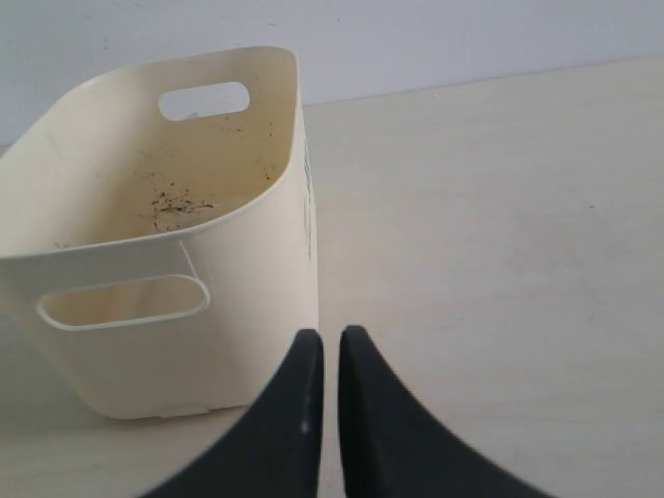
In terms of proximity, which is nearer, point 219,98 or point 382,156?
point 382,156

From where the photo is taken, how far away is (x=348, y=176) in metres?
0.497

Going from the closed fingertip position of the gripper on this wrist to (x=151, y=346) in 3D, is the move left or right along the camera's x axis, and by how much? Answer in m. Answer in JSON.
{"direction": "left", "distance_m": 0.088}

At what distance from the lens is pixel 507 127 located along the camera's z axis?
535 millimetres

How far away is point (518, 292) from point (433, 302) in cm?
5.8

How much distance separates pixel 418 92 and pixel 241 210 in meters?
0.469

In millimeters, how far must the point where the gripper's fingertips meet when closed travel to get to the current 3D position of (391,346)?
215

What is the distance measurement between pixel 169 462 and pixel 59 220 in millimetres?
175

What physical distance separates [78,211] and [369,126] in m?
0.322

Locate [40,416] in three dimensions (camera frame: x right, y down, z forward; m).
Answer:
(-0.178, 0.116, 0.317)

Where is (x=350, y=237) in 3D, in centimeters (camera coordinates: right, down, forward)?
(1.6, 0.8, 42.1)

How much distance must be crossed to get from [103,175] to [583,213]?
381mm

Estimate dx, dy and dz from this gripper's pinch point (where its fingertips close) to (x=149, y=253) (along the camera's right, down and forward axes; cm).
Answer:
(-7.4, -2.1, 9.2)

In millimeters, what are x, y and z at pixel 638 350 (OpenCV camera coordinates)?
(180, 72, 302)

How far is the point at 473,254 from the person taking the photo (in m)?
0.386

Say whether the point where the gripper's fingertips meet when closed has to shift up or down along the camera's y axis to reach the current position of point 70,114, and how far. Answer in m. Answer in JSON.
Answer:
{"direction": "up", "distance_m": 0.114}

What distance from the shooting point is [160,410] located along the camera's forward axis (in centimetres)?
29.8

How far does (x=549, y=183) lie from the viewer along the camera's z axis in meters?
0.445

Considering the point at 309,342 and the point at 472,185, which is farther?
the point at 472,185

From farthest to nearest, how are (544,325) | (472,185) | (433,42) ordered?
(433,42) → (472,185) → (544,325)

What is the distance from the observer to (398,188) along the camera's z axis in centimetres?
46.9

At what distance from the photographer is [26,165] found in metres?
0.325

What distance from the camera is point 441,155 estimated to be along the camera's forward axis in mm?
506

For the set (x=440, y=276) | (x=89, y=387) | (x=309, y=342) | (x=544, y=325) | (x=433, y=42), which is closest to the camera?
(x=309, y=342)

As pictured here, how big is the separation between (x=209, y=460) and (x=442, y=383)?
0.836 ft

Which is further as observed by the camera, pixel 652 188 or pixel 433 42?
pixel 433 42

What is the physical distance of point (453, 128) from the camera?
548 millimetres
